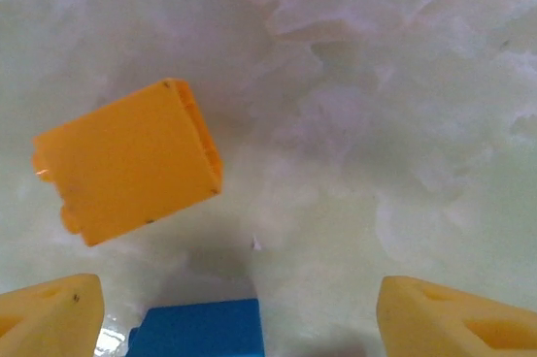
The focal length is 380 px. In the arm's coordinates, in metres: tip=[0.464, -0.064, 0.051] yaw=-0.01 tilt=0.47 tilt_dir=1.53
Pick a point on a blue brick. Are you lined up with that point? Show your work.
Blue brick: at (191, 340)
Spot straight below the gripper: (238, 234)
Error right in the image ≈ -0.014 m
Error up in the image ≈ -0.025 m
Image right, in the arm's axes = (cos(yaw), sin(yaw)) = (cos(-0.01), sin(-0.01)) = (1.000, -0.010)
Image up, in the arm's axes = (-sin(yaw), cos(yaw)) = (0.010, 1.000)
Move = error right × image right + error up × image up = -0.014 × (1.000, -0.010) + (-0.025) × (0.010, 1.000) = (-0.014, -0.025) m
Target = tip + move = (0.464, -0.064) + (-0.014, -0.025) = (0.450, -0.089) m
Distance to move = √((-0.014)² + (-0.025)²) = 0.029 m
Lined up (within 0.02 m)? 0.029 ≥ 0.02, so no
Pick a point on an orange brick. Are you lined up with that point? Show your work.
Orange brick: at (129, 162)
Spot straight below the gripper: (238, 234)
Error right in the image ≈ -0.030 m
Error up in the image ≈ 0.027 m
Image right, in the arm's axes = (cos(yaw), sin(yaw)) = (cos(-0.01), sin(-0.01)) = (1.000, -0.010)
Image up, in the arm's axes = (-sin(yaw), cos(yaw)) = (0.010, 1.000)
Move = error right × image right + error up × image up = -0.030 × (1.000, -0.010) + 0.027 × (0.010, 1.000) = (-0.030, 0.027) m
Target = tip + move = (0.464, -0.064) + (-0.030, 0.027) = (0.434, -0.037) m
Distance to move = √((-0.030)² + 0.027²) = 0.040 m
Lined up (within 0.02 m)? 0.040 ≥ 0.02, so no
